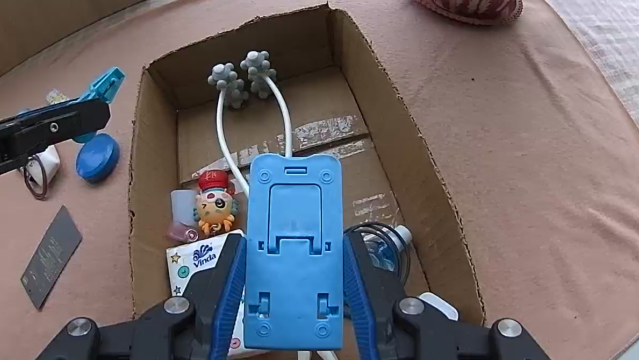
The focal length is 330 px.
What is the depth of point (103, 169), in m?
0.26
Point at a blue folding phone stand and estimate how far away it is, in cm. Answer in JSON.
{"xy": [292, 297], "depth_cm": 10.8}
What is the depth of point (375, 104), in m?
0.22
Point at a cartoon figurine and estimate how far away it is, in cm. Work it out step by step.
Location: (215, 210)
Endpoints: (195, 200), (238, 206)
Size in the image = sqrt((238 - 195)**2 + (206 - 200)**2) = 43 px
Physical size ~ 2.9 cm
Depth = focal length * physical size / size in the image = 330 * 2.9 / 43 = 22.3 cm
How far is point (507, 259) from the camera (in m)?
0.18
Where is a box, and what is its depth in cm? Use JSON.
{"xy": [346, 107], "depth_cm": 25.4}
